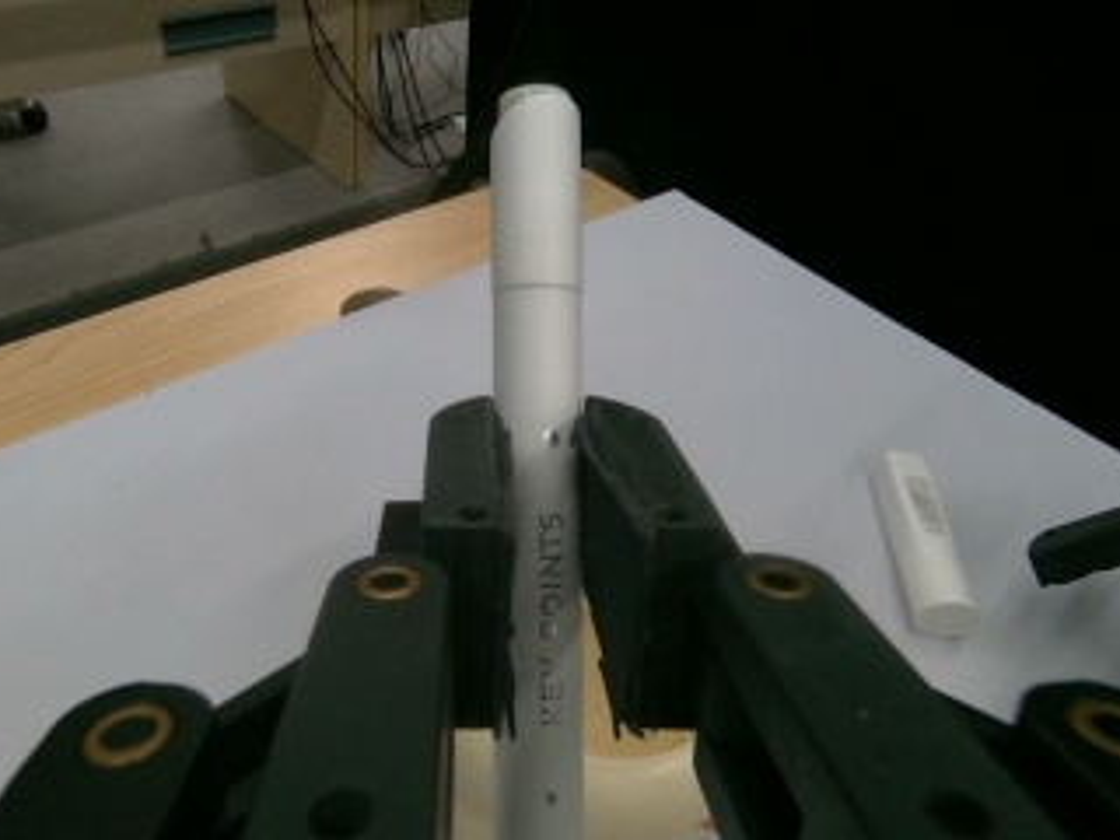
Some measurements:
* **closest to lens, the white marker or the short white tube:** the white marker
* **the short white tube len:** 0.088 metres
